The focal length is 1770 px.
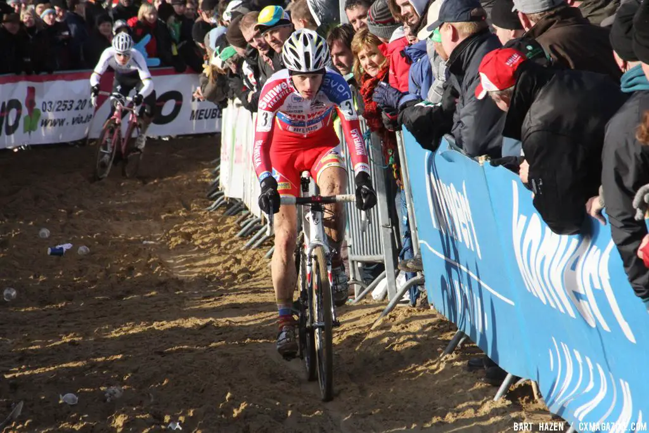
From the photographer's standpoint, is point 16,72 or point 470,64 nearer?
point 470,64

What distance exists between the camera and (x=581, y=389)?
9180 millimetres

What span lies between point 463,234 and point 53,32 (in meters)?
21.5

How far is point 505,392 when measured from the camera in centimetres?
1116

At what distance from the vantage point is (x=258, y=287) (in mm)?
19547

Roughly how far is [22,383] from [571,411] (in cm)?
489

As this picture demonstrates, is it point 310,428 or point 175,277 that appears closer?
point 310,428

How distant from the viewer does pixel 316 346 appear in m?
12.4

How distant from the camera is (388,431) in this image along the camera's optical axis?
10.8 metres

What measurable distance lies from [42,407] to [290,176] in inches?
122

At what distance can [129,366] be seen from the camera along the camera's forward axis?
1351 centimetres

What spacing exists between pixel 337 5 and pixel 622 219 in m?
12.4

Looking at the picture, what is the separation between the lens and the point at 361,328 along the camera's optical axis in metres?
14.9

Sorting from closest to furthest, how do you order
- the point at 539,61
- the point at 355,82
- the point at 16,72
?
the point at 539,61 < the point at 355,82 < the point at 16,72

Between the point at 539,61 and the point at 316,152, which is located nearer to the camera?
the point at 539,61

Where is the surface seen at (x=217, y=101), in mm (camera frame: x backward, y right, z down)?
(-27594, -1667, -1791)

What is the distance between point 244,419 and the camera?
1130 centimetres

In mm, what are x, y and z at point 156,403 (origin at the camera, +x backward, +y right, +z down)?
(-11930, -1131, 1262)

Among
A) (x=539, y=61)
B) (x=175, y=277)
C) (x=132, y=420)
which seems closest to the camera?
(x=539, y=61)

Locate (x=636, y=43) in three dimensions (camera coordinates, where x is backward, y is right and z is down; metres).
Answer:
(-7.23, 1.27, -0.71)

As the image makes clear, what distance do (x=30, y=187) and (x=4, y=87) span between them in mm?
3063

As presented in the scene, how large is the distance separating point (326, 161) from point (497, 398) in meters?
3.15

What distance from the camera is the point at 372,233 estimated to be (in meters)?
17.1
